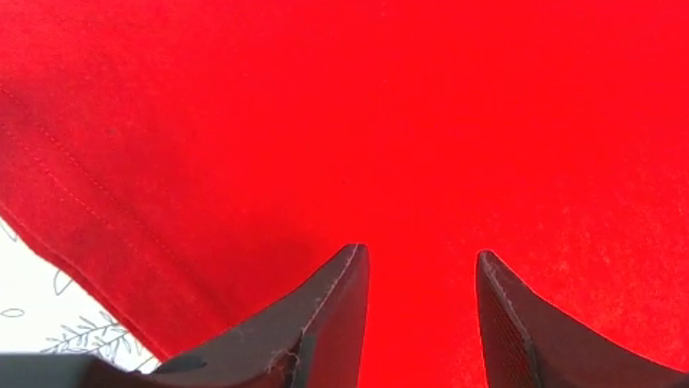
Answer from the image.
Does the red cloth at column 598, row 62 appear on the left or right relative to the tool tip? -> right
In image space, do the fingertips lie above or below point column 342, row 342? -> above
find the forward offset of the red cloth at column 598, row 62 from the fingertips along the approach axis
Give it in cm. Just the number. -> 7.7
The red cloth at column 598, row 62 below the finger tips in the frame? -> no
